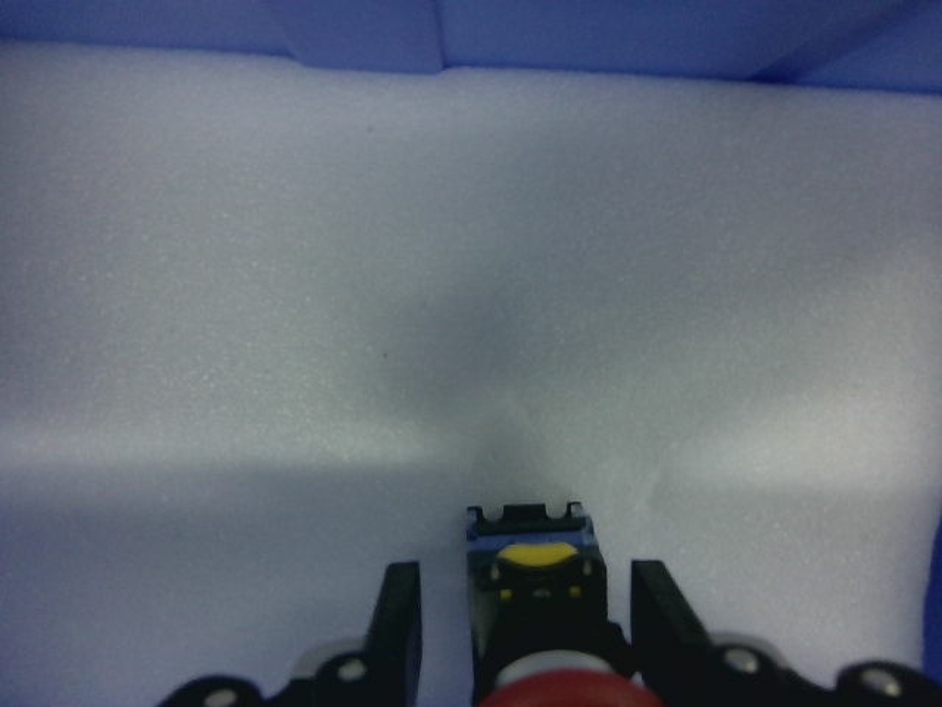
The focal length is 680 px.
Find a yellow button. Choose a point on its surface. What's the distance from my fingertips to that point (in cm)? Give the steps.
Where the fingertips would meet: at (524, 601), depth ≈ 16.0 cm
Yellow button: at (554, 553), depth ≈ 14.2 cm
Ahead = object depth - fingertip depth = 14.2 - 16.0 = -1.8 cm
Right of the fingertips ≈ 0.5 cm
Down from the fingertips ≈ -1.7 cm
Straight-line distance = sqrt(ahead^2 + right^2 + down^2) = sqrt((-1.8)^2 + 0.5^2 + (-1.7)^2) = 2.5 cm
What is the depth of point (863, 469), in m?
0.18
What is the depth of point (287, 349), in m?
0.17
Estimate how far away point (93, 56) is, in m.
0.16
